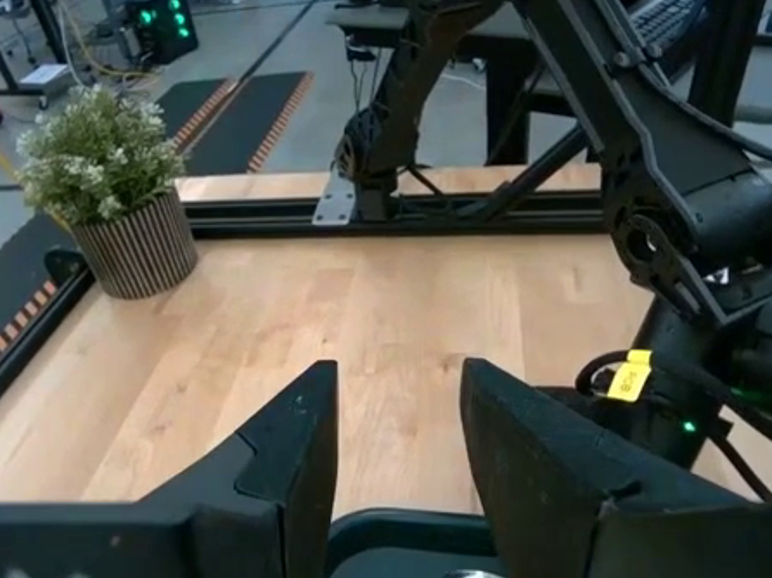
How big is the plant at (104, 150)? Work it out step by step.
Real size ~ 16.6 cm
Opposite edges: (21, 186), (163, 125)
Apparent size = sqrt((163 - 21)**2 + (186 - 125)**2) = 155 px
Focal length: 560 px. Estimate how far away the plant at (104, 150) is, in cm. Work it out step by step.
Distance from the camera = focal length * real size / apparent size = 560 * 16.6 / 155 = 60.0 cm
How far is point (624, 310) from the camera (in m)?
0.561
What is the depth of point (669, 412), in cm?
30.6
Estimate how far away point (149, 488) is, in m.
0.477
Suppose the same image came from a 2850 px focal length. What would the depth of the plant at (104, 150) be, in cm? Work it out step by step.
Distance from the camera = focal length * real size / apparent size = 2850 * 16.6 / 155 = 305.2 cm
